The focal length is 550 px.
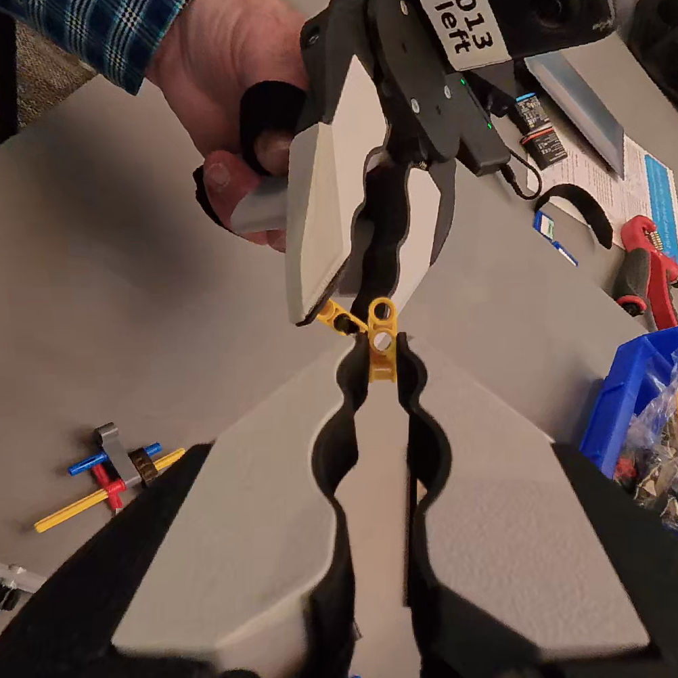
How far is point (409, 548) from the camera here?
0.32 meters

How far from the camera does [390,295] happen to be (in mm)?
194

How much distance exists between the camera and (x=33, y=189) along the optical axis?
1.037ft

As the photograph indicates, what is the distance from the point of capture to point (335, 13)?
0.20 metres

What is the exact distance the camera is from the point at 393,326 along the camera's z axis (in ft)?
0.51

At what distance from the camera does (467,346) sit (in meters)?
0.42

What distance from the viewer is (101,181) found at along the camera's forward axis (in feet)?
1.10
